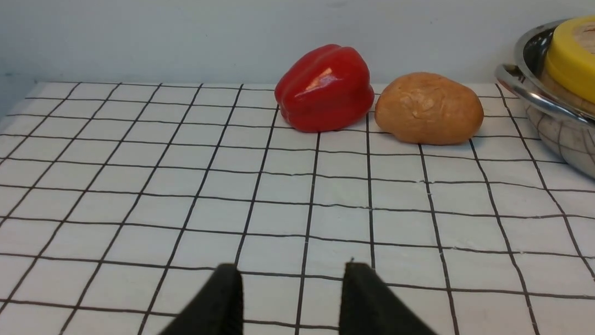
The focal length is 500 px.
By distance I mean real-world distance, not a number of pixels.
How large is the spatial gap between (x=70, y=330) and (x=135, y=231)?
3.19 inches

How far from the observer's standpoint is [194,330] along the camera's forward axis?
0.277ft

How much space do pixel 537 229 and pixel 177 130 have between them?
298mm

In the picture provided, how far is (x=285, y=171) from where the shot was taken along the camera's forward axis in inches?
15.53

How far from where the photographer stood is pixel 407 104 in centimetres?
39.4

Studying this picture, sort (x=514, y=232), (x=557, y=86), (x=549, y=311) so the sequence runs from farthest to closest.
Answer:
1. (x=557, y=86)
2. (x=514, y=232)
3. (x=549, y=311)

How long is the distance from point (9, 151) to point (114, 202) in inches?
5.02

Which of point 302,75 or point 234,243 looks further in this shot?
point 302,75

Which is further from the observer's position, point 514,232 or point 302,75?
point 302,75

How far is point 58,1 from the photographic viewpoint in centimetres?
49.1

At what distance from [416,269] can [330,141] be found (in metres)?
0.156

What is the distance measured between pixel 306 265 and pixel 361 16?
11.13 inches

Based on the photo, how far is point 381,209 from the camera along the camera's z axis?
35.1 centimetres

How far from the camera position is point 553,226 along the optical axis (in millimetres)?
331

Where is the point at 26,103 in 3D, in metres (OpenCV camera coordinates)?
(-0.268, -0.064, 0.487)

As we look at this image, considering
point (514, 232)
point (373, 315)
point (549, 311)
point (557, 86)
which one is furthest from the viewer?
point (557, 86)

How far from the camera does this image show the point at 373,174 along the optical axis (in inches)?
15.20

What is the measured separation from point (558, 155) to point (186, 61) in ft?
1.185

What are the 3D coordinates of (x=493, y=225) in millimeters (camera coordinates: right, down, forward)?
(130, 38, 334)

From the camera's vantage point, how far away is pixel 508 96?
481 mm

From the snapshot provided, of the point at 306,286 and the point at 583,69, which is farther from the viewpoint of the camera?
the point at 583,69

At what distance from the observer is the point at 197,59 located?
523 millimetres

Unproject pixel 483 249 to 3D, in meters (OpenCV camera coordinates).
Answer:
(0.117, 0.052, 0.316)
